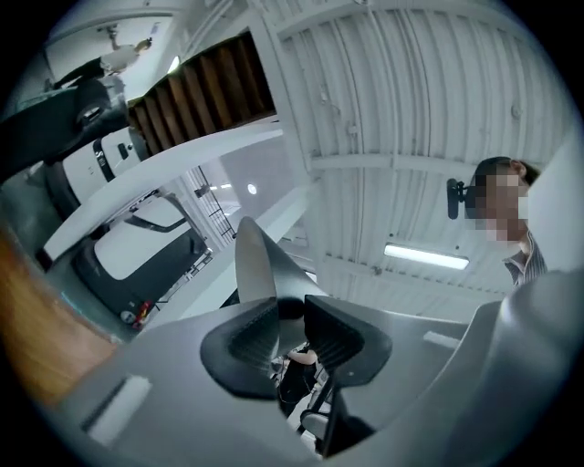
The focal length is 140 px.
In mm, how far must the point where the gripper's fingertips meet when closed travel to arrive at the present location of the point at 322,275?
3287

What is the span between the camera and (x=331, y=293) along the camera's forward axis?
3.959m

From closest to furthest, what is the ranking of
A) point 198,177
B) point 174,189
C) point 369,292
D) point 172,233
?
point 172,233 → point 369,292 → point 174,189 → point 198,177

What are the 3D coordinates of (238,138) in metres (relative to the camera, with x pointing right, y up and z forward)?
(-0.467, 0.826, 1.034)

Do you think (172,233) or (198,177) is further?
(198,177)

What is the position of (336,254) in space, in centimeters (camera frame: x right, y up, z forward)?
(92.9, -48.5, 278.6)

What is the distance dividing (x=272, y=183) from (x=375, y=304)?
17.035 ft

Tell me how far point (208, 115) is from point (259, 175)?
3.816 meters

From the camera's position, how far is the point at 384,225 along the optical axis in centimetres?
179.9

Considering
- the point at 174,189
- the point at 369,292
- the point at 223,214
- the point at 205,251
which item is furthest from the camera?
the point at 223,214

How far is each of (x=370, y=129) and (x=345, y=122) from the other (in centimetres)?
29.6

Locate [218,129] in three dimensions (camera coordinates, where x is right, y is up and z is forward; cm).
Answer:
(-102.2, 142.7, 153.6)

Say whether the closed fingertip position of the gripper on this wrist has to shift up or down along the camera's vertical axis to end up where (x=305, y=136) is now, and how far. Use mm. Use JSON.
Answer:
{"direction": "up", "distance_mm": 1178}

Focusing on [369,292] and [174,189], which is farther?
[174,189]

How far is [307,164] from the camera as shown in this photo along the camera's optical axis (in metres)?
1.611

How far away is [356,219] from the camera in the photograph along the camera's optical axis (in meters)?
2.017

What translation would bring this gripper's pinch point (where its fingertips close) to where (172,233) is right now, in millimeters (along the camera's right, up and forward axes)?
(-986, 43, 821)

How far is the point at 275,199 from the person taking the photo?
5513mm

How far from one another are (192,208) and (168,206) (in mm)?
5819

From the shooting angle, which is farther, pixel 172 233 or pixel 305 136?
pixel 305 136

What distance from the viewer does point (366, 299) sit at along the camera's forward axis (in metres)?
3.211

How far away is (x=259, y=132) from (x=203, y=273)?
1.381 meters

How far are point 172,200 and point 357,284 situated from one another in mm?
3648

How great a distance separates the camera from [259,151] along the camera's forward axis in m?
4.384

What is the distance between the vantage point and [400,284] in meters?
2.047

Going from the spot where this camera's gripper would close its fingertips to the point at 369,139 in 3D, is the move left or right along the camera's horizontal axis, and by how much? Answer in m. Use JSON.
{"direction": "right", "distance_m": 0.853}

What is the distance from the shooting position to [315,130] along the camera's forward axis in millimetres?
1519
